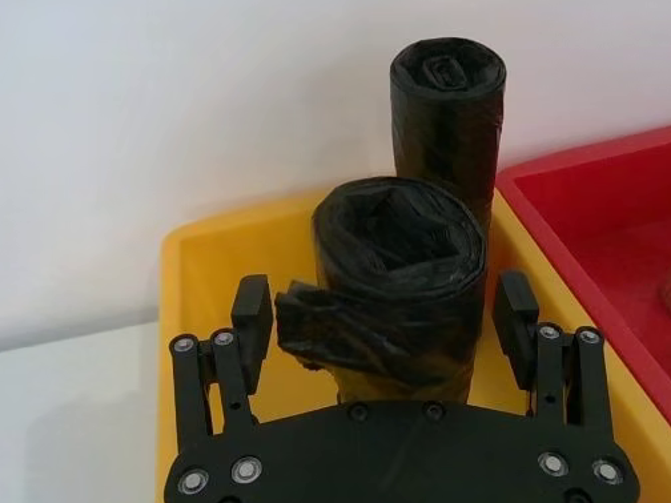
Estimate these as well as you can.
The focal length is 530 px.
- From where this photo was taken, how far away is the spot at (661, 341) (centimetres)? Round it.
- 29cm or so.
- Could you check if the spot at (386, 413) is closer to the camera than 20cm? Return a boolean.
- true
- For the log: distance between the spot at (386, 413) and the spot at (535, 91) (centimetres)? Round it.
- Close to 26cm.
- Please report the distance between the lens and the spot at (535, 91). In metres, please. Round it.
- About 0.31m.
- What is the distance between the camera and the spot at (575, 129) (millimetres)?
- 335mm, roughly.
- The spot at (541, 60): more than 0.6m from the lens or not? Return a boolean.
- false
